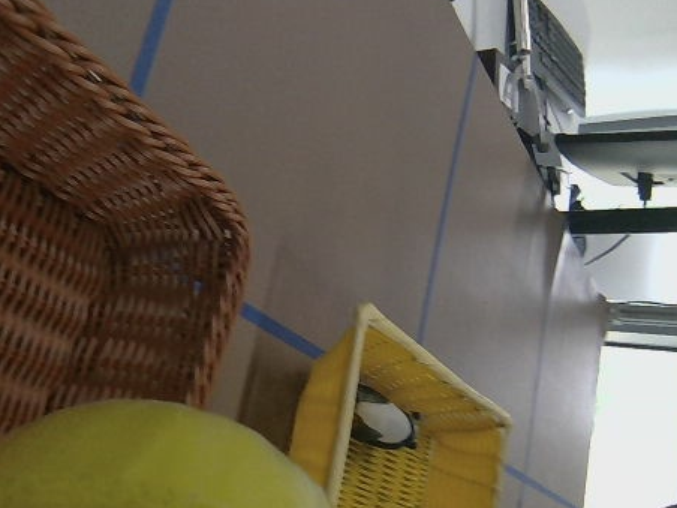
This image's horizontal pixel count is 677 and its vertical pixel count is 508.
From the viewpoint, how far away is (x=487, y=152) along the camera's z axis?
80.5cm

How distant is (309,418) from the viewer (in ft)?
1.513

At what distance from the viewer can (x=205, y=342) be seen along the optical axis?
0.318 metres

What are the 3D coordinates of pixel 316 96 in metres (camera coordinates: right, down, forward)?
(-0.016, -0.113, 0.511)

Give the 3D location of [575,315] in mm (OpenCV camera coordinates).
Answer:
(380, 100, 1148)

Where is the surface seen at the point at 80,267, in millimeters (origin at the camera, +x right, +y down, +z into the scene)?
(-123, 6, 323)

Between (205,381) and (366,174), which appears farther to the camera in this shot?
(366,174)

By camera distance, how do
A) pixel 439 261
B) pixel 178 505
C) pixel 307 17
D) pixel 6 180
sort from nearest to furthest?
pixel 178 505 < pixel 6 180 < pixel 307 17 < pixel 439 261

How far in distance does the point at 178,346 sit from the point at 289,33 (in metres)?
0.255

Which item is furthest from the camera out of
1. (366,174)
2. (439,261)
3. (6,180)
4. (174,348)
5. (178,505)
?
(439,261)

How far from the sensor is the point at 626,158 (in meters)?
0.959

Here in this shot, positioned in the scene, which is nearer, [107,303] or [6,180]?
[6,180]

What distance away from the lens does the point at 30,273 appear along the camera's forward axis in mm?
302

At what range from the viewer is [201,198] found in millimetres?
319

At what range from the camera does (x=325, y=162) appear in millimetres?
522

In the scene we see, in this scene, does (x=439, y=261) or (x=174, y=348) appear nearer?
(x=174, y=348)

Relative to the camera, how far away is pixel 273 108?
0.467 meters

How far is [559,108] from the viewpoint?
134.3cm

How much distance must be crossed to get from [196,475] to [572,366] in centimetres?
111.0

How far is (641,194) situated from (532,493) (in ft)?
1.604

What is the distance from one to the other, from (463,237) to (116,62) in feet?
1.555

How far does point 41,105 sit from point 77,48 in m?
0.030

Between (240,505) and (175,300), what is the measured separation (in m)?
0.233
